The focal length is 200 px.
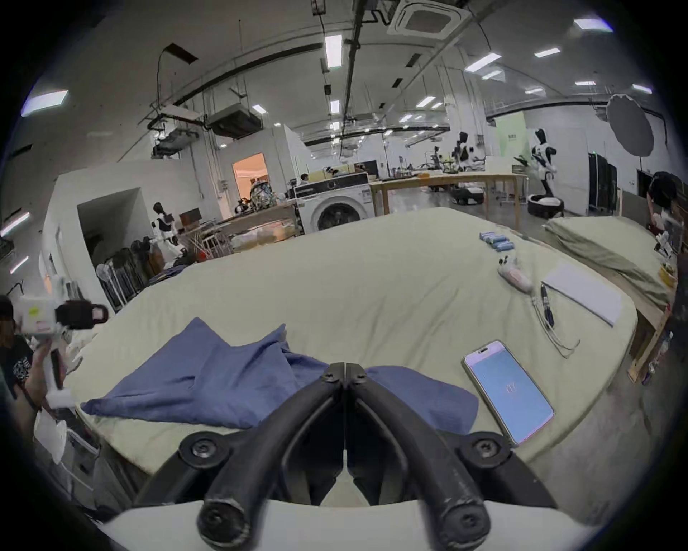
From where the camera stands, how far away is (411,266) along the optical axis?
52.9cm

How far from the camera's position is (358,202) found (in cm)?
155.0

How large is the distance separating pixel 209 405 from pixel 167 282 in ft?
3.642

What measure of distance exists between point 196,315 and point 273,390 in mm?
468

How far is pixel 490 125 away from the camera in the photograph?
421.3cm

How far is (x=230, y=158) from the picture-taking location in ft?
17.296

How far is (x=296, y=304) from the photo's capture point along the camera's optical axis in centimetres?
48.7

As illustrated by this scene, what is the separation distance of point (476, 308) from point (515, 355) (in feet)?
0.415

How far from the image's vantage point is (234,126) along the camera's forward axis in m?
4.064

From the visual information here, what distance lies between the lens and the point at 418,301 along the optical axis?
0.395 metres

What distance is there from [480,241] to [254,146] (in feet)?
22.831

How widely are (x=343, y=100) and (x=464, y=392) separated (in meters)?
8.159

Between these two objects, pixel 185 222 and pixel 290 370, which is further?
pixel 185 222

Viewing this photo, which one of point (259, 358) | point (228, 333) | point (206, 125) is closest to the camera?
point (259, 358)

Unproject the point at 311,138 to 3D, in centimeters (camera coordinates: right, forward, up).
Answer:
(-135.3, 721.3, 570.6)

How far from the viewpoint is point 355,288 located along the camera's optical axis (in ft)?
1.621

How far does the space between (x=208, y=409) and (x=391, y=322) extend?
1.137ft

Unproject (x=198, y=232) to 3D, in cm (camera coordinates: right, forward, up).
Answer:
(-353.0, 407.2, 104.1)

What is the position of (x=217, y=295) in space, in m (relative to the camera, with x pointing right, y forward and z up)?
(-0.455, 0.640, -0.070)

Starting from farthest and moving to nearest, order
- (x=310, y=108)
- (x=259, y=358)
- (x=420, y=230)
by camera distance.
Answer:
(x=310, y=108) → (x=420, y=230) → (x=259, y=358)

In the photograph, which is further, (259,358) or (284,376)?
(259,358)

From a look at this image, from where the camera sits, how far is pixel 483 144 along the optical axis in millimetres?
4514
